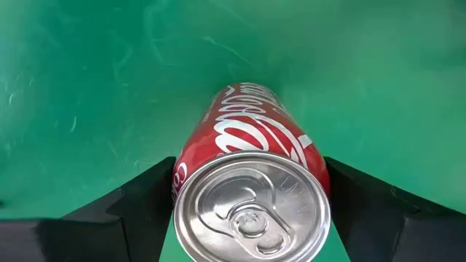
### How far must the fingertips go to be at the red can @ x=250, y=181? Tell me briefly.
It measures 2.8 cm.

